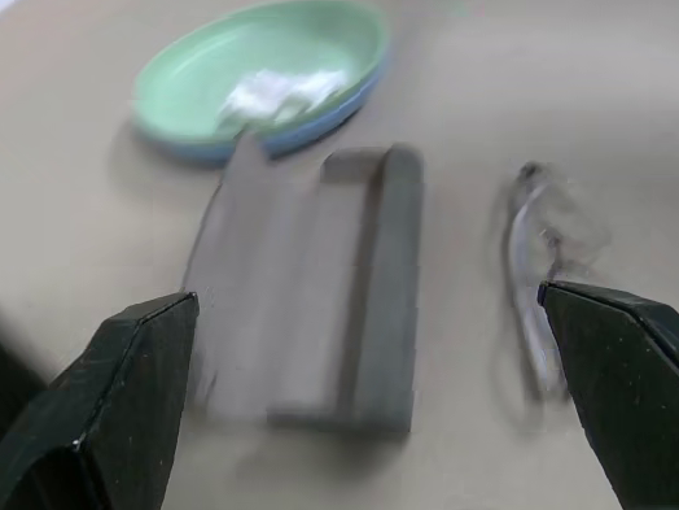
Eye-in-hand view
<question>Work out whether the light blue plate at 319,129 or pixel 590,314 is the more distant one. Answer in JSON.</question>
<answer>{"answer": "light blue plate at 319,129"}</answer>
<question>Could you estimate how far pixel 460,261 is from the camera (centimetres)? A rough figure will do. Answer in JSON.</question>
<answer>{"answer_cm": 25}</answer>
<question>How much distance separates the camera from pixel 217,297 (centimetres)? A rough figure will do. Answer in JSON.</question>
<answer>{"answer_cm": 23}</answer>
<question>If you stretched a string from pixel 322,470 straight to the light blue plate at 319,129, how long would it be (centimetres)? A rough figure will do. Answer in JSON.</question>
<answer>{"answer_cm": 21}</answer>
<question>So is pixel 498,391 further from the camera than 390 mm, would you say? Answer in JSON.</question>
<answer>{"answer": false}</answer>
